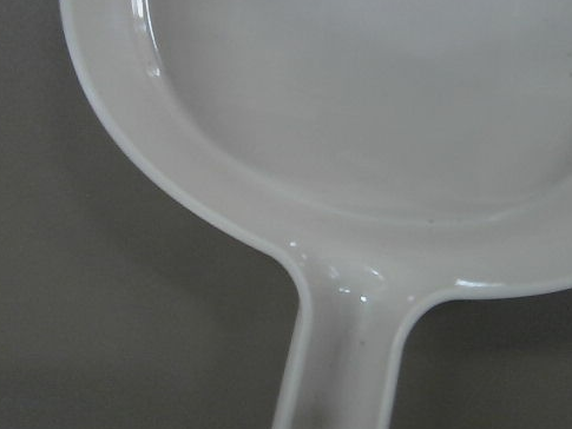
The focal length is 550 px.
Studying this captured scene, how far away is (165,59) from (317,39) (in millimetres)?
59

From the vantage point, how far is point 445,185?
21.5 cm

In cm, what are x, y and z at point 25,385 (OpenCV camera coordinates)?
(-10.3, 6.8, 22.3)

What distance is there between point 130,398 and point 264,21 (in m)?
0.158

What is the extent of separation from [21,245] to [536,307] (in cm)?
20.5

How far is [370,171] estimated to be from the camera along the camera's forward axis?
0.703 feet

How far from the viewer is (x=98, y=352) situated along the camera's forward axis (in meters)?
0.224

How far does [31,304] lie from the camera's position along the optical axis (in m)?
0.223

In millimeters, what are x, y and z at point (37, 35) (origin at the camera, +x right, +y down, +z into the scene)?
(-96, -69, 212)

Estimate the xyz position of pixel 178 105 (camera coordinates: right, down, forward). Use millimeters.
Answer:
(-42, -42, 213)

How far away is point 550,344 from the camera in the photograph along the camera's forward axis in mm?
218

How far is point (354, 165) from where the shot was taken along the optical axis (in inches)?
8.42

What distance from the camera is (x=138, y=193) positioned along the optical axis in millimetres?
217

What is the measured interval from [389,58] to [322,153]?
0.045 m

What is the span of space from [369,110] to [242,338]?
0.104m

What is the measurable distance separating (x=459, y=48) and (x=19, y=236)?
188 millimetres

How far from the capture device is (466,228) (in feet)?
0.709

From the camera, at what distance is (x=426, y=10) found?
20.7cm
